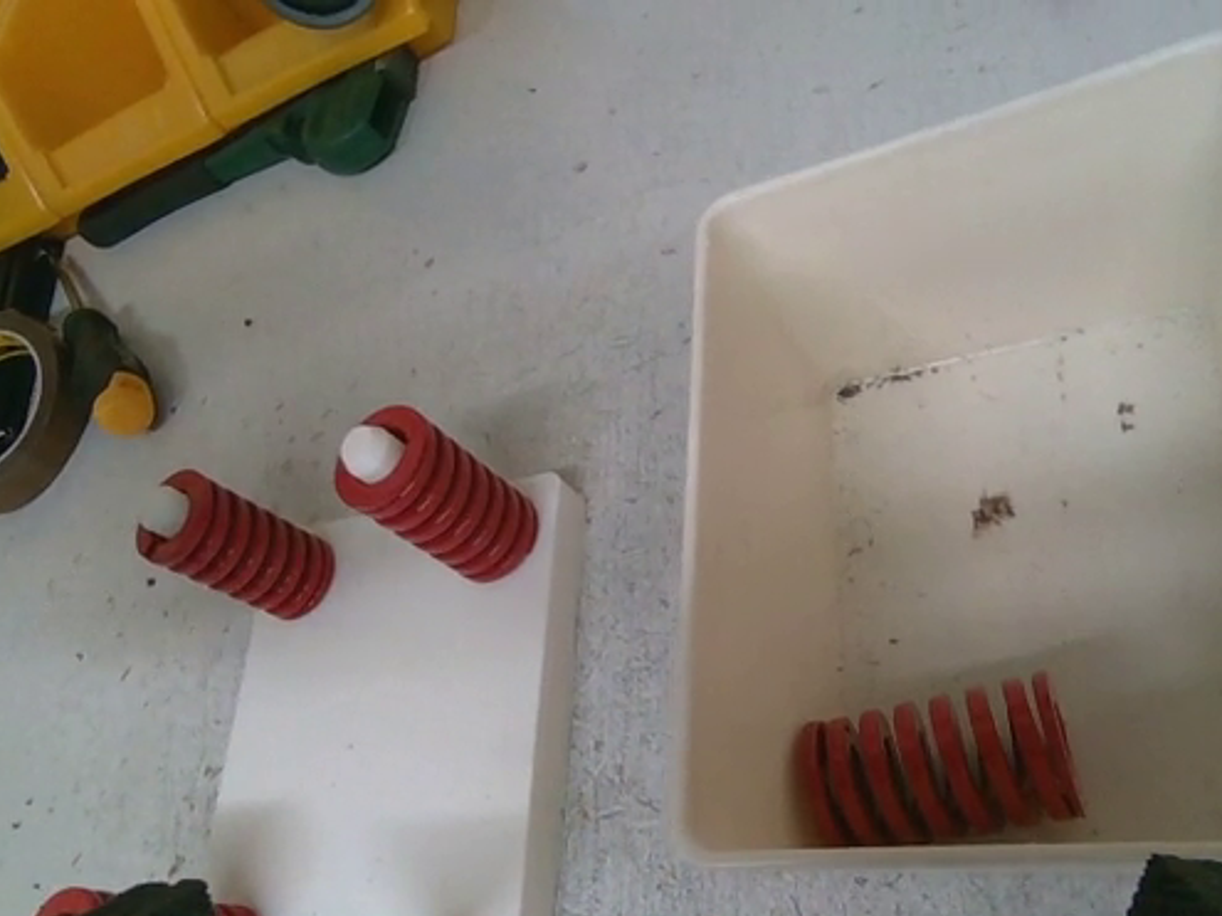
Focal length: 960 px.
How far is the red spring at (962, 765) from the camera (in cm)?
18.1
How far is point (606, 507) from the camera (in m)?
0.29
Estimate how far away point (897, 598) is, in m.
0.23
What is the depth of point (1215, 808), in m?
0.18
